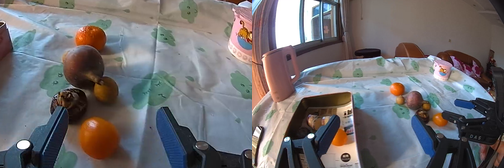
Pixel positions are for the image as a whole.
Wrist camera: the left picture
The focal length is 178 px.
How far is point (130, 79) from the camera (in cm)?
22.2
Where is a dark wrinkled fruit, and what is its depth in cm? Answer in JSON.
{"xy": [69, 103], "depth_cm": 16.2}
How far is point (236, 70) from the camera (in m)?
0.242
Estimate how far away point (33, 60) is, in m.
0.244
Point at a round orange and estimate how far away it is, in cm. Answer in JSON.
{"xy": [99, 137], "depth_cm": 13.0}
